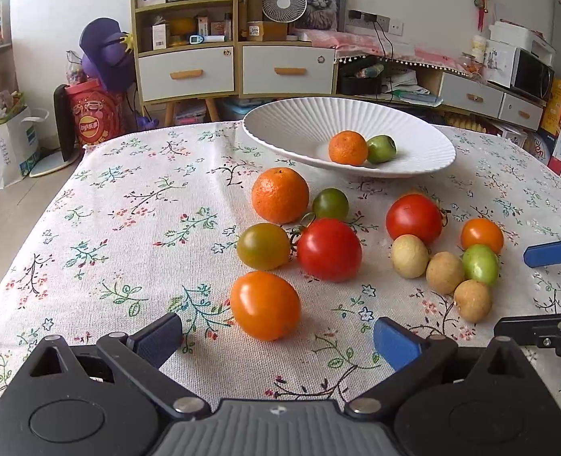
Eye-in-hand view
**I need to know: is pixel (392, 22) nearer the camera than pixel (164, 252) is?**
no

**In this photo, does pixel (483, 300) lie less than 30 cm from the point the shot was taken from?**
yes

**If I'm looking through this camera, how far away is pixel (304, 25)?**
about 111.5 cm

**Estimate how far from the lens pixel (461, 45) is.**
about 121.4 cm

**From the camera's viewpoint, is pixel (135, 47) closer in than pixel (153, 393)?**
no

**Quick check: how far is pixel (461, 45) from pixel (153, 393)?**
about 189.0 cm

